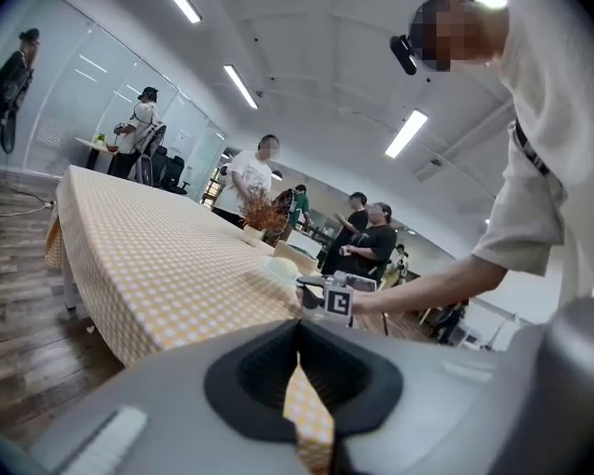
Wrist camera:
If I'm looking through this camera, how far away is the plate at (280, 268)? Reply in plain English.
=> Close to 1.6 ft.
Do you think the tablecloth at (161, 254) or the spot at (356, 118) is closer to the camera? Reply in plain English.
=> Going with the tablecloth at (161, 254).
how about the spot at (421, 220), is it farther than 5.9 ft from the camera
True or false?
=> true
Looking at this photo, what's the depth of the spot at (327, 184)? Reply in plain English.
=> The camera is 12.6 ft from the spot at (327, 184).
Okay, the spot at (236, 278) versus the spot at (405, 160): which one's closer to the camera? Reply in plain English.
=> The spot at (236, 278), I think.
